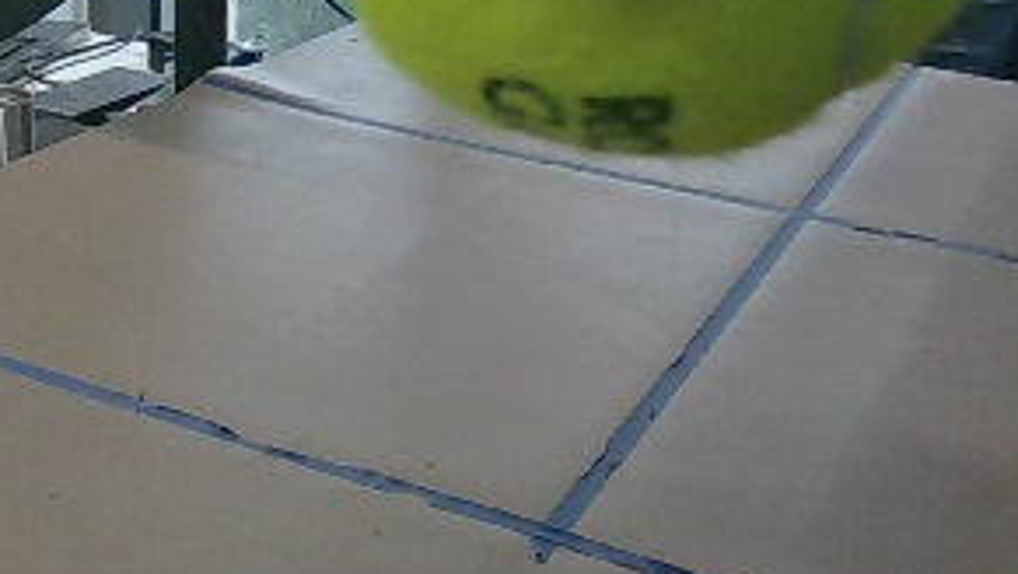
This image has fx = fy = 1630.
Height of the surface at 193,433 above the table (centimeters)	0.0
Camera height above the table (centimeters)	30.1
